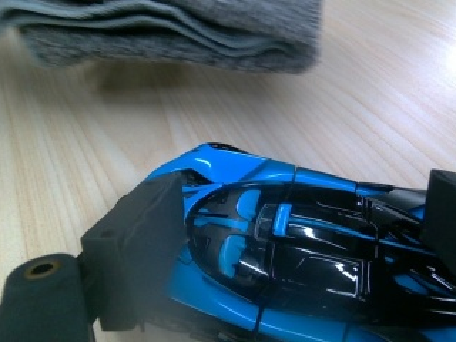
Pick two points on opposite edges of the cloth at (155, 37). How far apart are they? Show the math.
Real size ≈ 13.5 cm
Opposite edges: (20, 37), (318, 37)
Size in the image = 318 - 20 = 298 px
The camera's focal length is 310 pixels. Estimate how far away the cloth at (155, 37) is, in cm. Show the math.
Distance = focal length · real size / size in the image = 310 · 13.5 / 298 = 14.0 cm
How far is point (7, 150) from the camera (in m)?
0.149
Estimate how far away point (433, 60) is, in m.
0.226
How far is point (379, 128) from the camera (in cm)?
17.6
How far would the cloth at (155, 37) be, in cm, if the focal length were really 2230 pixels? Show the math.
Distance = focal length · real size / size in the image = 2230 · 13.5 / 298 = 101.0 cm
